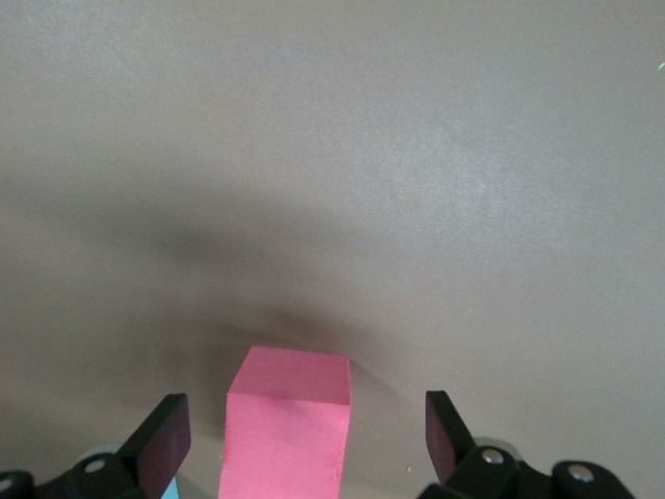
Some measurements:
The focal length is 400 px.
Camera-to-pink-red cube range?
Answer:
18 centimetres.
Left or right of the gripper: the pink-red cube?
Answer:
Left.
